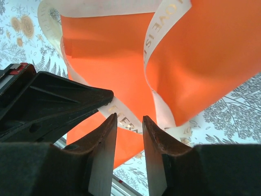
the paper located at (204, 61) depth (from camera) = 16 centimeters
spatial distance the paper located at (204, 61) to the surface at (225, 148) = 15 centimeters
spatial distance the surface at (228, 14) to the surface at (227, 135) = 16 centimeters
